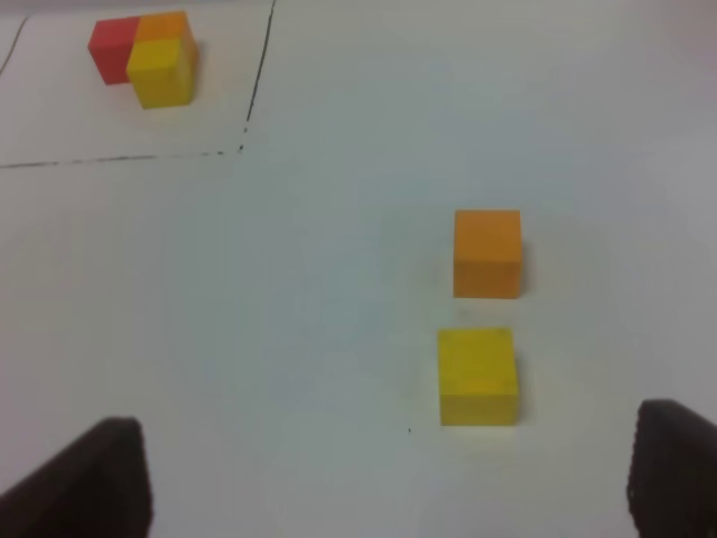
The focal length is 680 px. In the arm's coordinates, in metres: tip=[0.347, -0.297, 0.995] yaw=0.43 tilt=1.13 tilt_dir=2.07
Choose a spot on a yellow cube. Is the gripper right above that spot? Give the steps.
Yellow cube: pixel (478, 376)
Spot straight below the gripper: below the image
Gap right in the image ≈ 0.042 m
Gap up in the image ≈ 0.139 m
Image right, in the arm's axes = (cos(yaw), sin(yaw)) = (cos(0.43), sin(0.43)) = (0.909, 0.417)
Image up, in the arm's axes = (-sin(yaw), cos(yaw)) = (-0.417, 0.909)
Move = gap right × image right + gap up × image up = 0.042 × (0.909, 0.417) + 0.139 × (-0.417, 0.909) = (-0.020, 0.144) m
New position = tip + move = (0.347, -0.297) + (-0.020, 0.144) = (0.327, -0.153) m
Length of the move = √((-0.020)² + 0.144²) = 0.145 m
Lined up (within 0.02 m)? 0.145 ≥ 0.02, so no
